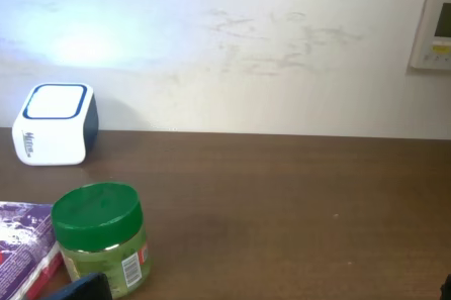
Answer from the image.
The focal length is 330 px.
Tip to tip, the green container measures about 98mm.
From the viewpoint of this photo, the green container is 256mm away.
